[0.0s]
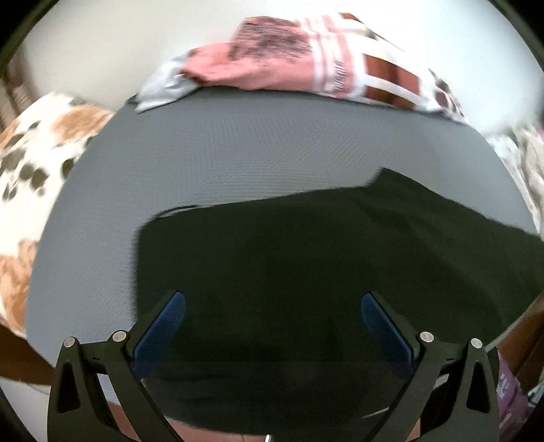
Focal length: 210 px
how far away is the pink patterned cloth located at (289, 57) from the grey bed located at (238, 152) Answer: It comes to 22.4 cm.
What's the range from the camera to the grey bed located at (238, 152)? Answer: It's about 25.7 cm away.
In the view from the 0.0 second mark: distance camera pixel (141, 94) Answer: The camera is 34.3 cm from pixel (141, 94).
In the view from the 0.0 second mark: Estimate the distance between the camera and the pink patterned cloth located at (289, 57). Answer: The depth is 28.2 cm.
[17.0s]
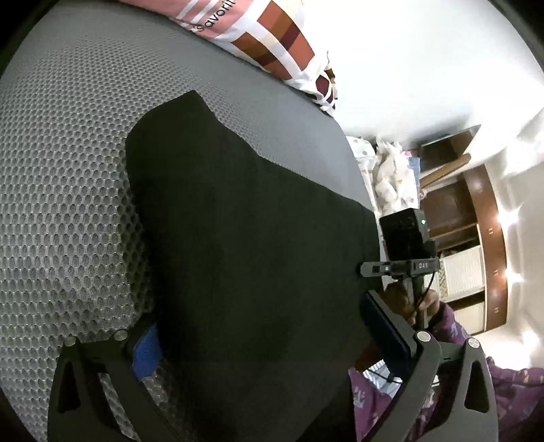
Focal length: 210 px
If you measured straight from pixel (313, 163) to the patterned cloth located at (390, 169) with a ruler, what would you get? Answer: Best guess: 83.7 cm.
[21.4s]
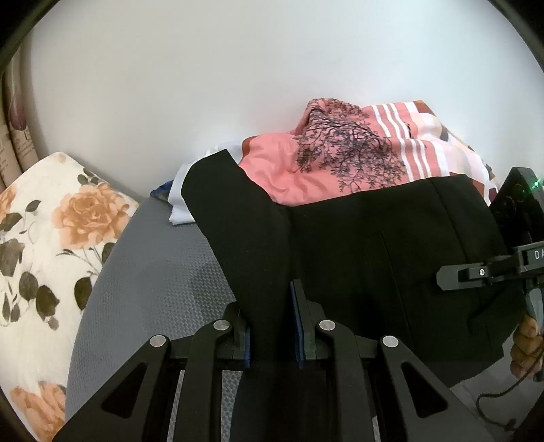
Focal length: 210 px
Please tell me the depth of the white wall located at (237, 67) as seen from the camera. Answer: Its depth is about 29.5 cm.
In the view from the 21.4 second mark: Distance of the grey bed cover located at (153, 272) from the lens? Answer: 26.3 cm from the camera.
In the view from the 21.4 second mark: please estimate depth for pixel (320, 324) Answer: Approximately 8.0 cm.
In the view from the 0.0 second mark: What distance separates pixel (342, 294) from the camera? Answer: Maybe 14.4 cm.
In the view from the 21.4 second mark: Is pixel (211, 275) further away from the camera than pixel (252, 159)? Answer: No.
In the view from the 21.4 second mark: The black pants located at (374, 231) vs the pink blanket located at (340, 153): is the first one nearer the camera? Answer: Yes.
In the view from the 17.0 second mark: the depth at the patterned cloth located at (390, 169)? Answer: It's 93.9 cm away.
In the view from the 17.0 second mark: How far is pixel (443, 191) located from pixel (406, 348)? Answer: Looks like 457.5 cm.
